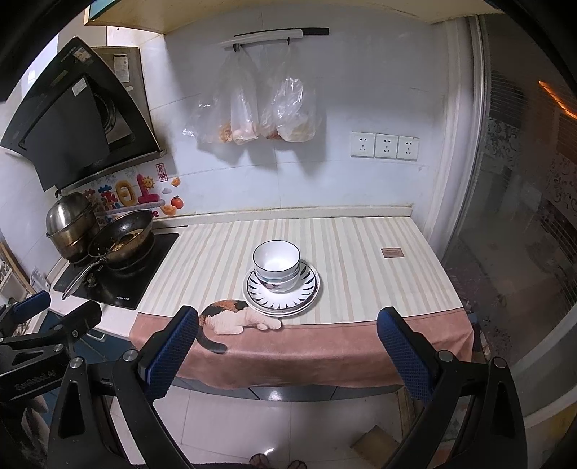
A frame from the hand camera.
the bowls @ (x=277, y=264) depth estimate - 57.0 centimeters
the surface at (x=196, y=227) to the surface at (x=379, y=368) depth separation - 43.9 centimeters
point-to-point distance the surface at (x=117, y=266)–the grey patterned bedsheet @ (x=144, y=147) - Not visible
